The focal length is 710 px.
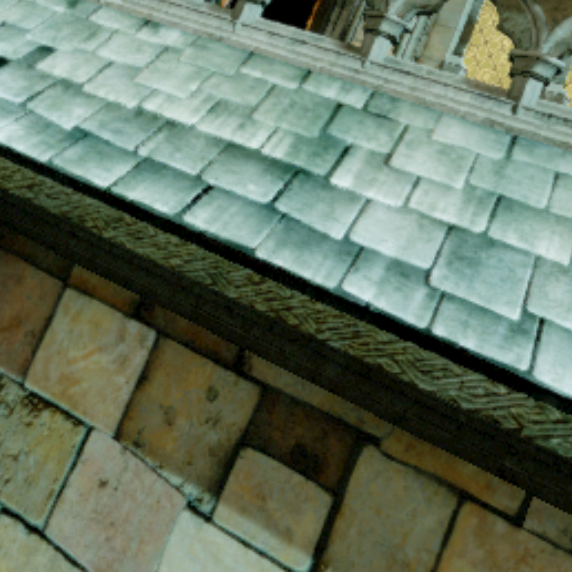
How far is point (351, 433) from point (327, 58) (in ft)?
8.16

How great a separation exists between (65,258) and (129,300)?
45 centimetres

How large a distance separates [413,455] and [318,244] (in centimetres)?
107

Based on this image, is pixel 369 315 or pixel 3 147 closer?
pixel 369 315

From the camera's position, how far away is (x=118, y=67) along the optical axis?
14.9 ft

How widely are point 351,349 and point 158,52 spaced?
2.52m

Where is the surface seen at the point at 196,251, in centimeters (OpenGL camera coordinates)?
(-47, 19, -365)

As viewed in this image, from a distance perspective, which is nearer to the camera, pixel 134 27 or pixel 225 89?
pixel 225 89

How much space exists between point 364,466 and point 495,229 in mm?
1363

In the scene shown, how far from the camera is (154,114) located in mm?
4277

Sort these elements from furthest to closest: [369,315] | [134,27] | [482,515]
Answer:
[134,27] → [482,515] → [369,315]

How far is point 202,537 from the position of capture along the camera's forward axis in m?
3.90

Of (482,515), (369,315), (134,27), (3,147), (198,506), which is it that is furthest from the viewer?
(134,27)

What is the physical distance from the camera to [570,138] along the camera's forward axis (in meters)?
4.42

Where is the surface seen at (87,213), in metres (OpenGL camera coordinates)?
(-1.09, 0.40, -3.78)

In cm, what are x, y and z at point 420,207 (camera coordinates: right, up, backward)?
(70, 45, -396)

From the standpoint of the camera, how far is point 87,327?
4091 mm

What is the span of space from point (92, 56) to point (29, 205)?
52.6 inches

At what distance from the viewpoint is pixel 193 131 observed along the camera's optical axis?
4.20 metres

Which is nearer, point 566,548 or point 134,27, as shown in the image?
point 566,548

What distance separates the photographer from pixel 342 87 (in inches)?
179

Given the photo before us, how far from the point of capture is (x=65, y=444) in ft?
13.4

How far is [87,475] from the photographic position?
4039 mm
